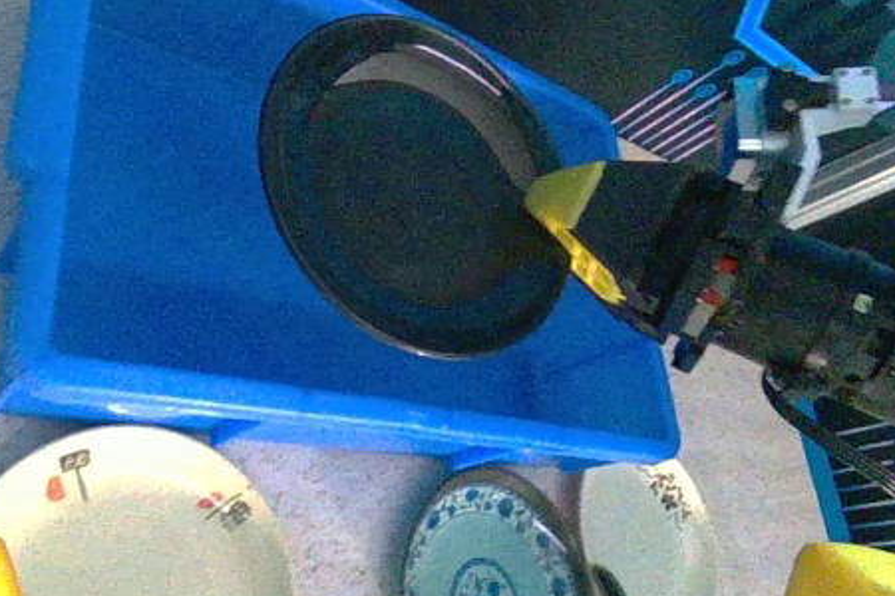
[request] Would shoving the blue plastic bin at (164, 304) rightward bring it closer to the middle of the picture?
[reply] yes
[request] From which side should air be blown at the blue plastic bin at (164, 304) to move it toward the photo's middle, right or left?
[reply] left
